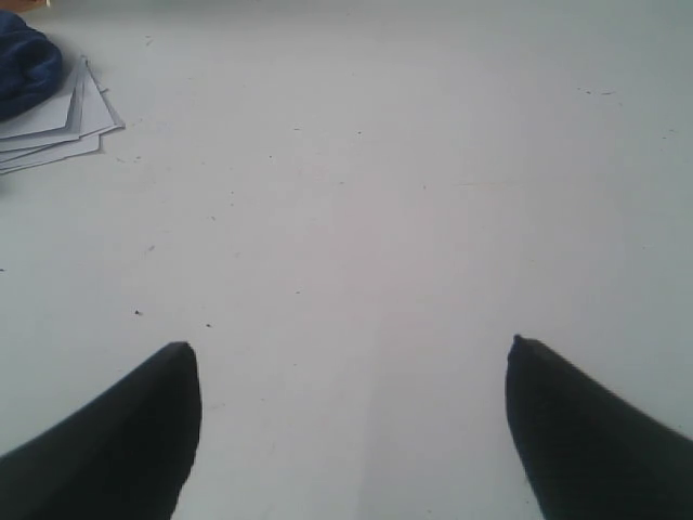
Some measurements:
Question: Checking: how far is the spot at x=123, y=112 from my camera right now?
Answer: 37.4cm.

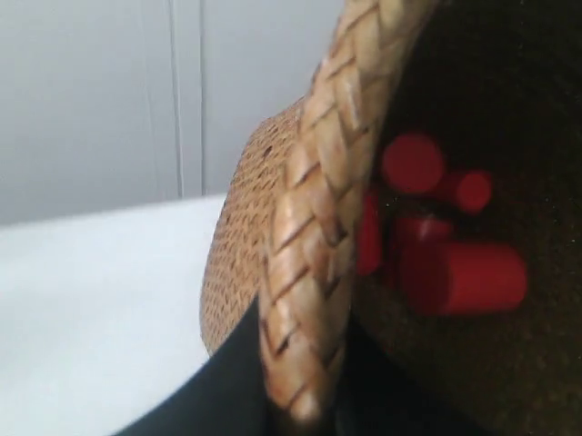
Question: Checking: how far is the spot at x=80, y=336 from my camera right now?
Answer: 51.8cm.

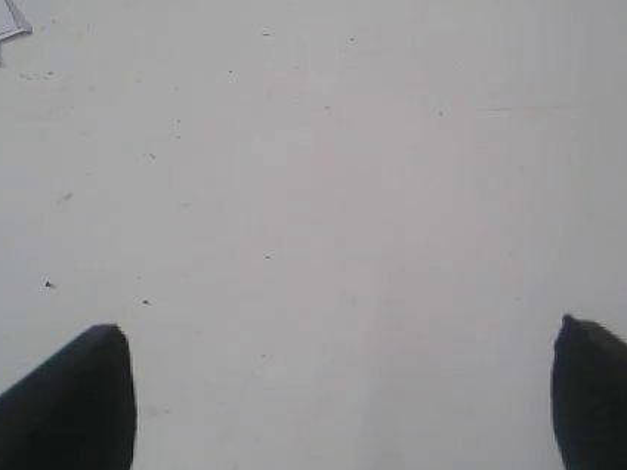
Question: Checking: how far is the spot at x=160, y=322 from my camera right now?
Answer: 24.9cm.

